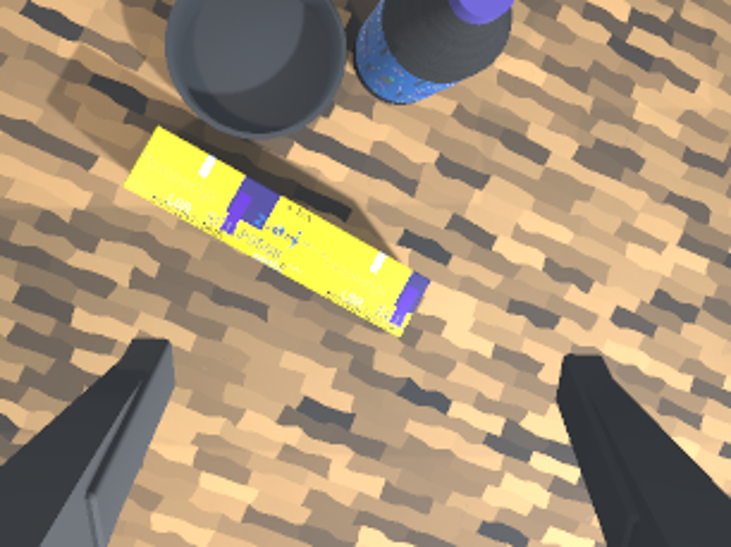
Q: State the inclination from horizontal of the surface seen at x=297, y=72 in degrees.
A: 0
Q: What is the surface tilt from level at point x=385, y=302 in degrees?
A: 0
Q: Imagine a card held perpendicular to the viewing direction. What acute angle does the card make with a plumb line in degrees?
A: 78
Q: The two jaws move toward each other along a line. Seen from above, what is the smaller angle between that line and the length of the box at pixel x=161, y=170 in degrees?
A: 28
